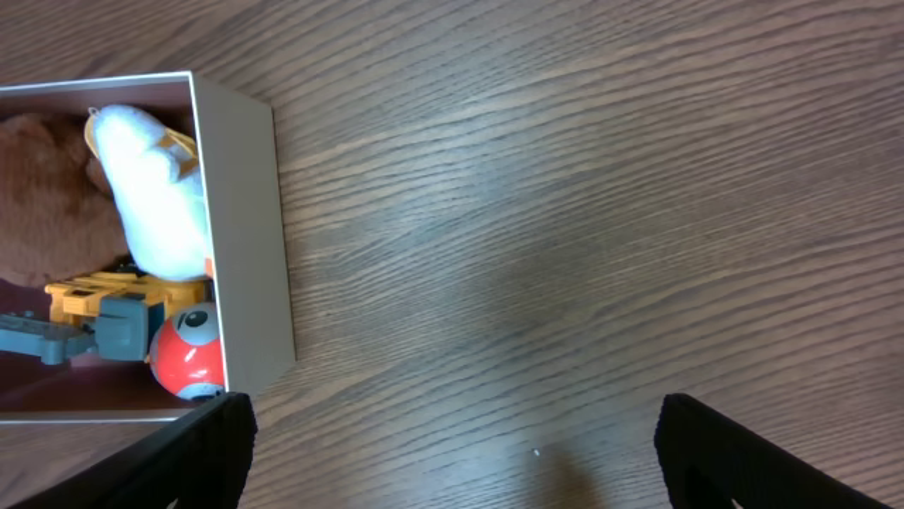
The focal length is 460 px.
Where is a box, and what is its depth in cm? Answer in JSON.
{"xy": [105, 393], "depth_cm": 30.3}
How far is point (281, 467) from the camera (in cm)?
36.1
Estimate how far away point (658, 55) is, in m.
0.30
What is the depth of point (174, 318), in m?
0.27
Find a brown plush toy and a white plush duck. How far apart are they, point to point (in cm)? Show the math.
Brown plush toy: pixel (61, 226), depth ≈ 28.0 cm
White plush duck: pixel (146, 154), depth ≈ 27.2 cm
Gap in the image plane ≈ 7.2 cm
Depth gap = 28.0 - 27.2 = 0.8 cm
Distance = sqrt(gap in the image plane^2 + depth gap^2) = sqrt(7.2^2 + 0.8^2) = 7.2 cm
